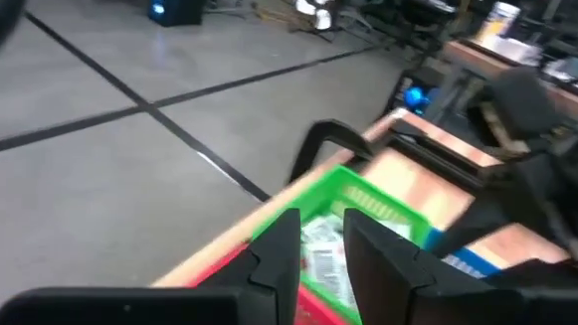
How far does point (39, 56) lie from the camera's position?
79.28 inches

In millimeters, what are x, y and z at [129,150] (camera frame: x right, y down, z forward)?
(-775, -57, 1580)

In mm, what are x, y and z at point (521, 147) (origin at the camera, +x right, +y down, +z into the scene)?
(127, -8, 173)

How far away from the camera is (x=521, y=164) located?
168 millimetres

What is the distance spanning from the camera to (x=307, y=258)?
11.12 inches

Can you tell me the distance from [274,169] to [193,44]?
5.569ft

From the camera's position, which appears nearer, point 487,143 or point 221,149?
point 487,143

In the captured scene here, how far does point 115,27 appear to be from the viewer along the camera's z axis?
2.672 meters

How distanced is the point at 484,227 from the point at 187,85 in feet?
7.479

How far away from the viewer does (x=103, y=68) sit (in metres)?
2.121

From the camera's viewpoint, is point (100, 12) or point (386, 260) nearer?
point (386, 260)

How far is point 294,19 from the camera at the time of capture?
399.7cm

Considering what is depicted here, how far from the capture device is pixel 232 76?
100.39 inches

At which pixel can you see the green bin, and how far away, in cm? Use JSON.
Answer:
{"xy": [324, 254], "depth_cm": 29.0}

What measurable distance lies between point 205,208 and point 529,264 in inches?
53.10

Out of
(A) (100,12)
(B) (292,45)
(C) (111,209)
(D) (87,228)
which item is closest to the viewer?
(D) (87,228)

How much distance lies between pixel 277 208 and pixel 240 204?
1195mm

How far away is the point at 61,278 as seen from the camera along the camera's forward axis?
3.381 ft
